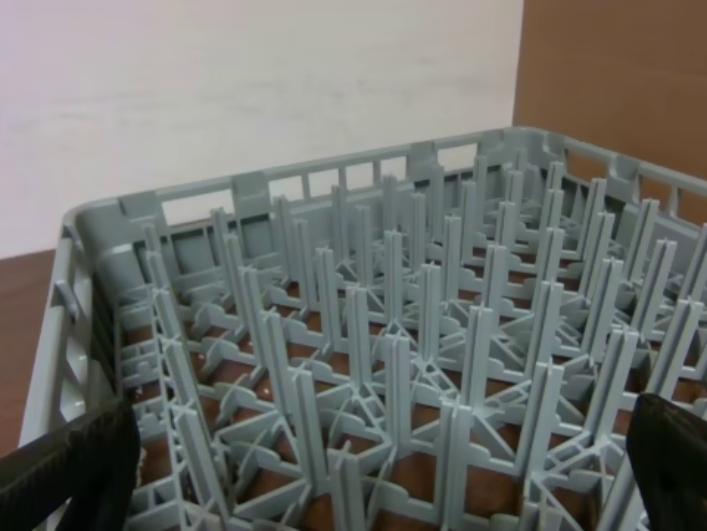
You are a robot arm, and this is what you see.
* **the grey rack at [405, 339] camera distance:** 244 mm.
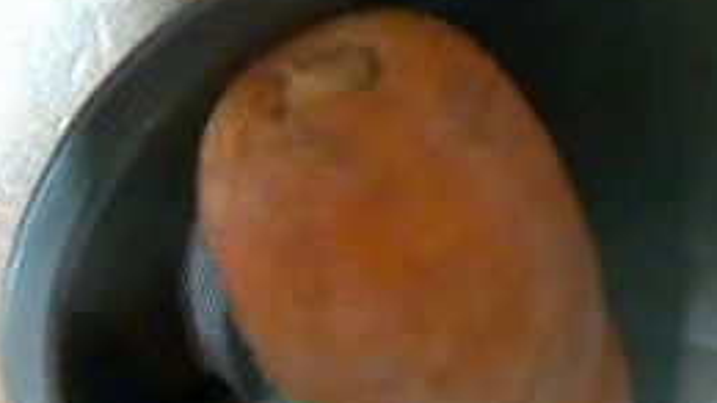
* **the spot at pixel [329, 280] camera distance:** 70 mm.
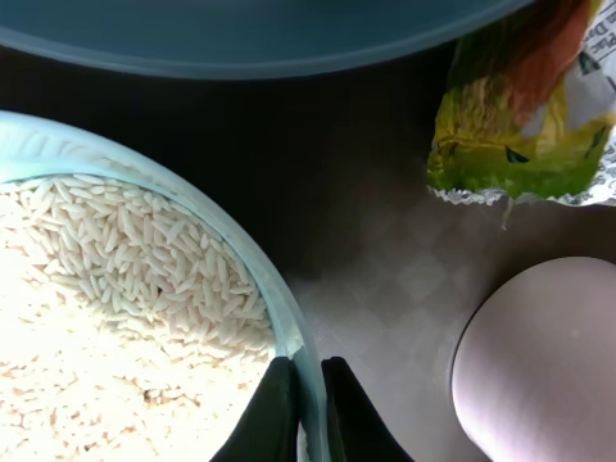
* **the yellow-green wrapper at [552, 117] camera distance:** 66 mm.
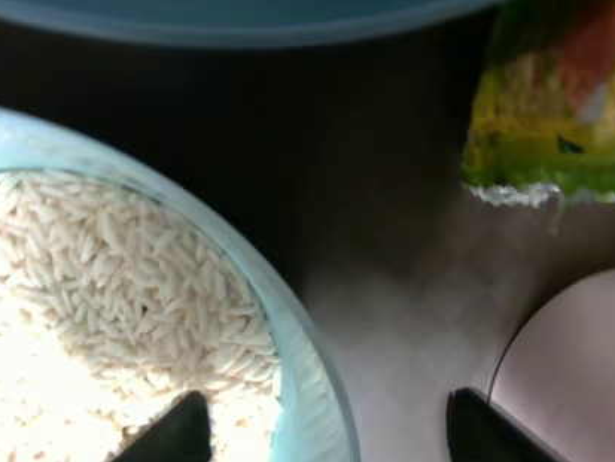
* **the white bowl at [303, 370] camera distance:** 107 mm.
